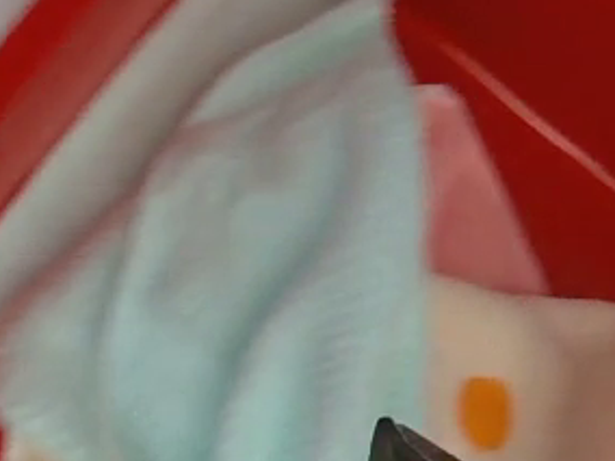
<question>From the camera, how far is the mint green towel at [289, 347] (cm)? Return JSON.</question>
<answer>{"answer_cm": 24.8}</answer>
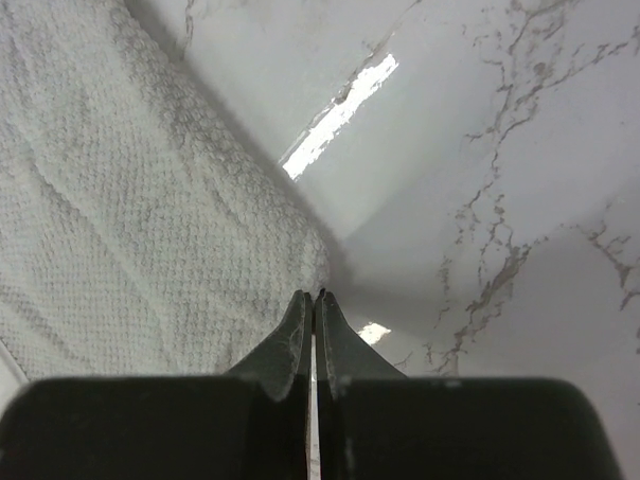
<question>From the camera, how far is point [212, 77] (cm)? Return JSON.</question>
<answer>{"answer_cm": 15.3}</answer>
